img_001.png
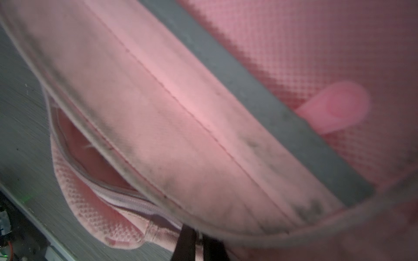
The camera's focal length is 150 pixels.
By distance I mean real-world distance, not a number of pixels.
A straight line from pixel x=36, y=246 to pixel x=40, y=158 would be 129 mm long.
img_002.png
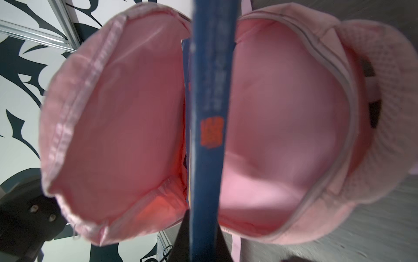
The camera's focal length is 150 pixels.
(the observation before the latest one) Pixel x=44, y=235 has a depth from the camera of 232 mm.
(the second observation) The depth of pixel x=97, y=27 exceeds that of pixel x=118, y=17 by 429 mm.
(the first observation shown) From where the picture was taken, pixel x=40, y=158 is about 227 mm away.
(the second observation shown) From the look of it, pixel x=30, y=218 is 159 mm from the camera.
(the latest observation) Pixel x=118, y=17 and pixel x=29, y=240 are 232 mm apart.
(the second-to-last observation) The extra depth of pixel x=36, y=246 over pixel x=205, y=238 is 154 mm.
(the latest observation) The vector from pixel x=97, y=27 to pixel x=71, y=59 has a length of 609 mm.
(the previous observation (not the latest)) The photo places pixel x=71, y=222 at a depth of 213 mm.
